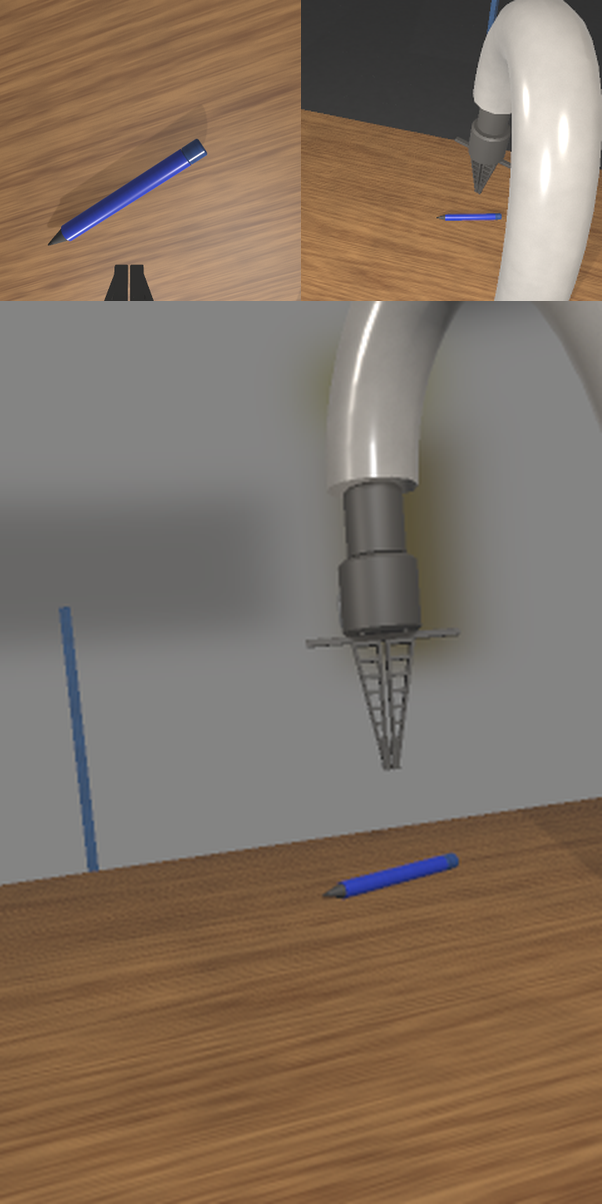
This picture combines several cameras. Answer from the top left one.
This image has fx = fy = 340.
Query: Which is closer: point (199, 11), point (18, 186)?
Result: point (199, 11)
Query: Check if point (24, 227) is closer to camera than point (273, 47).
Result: no
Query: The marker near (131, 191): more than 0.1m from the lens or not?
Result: yes
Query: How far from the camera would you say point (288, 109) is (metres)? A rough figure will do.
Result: 0.24m
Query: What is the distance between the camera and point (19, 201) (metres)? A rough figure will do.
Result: 0.26m
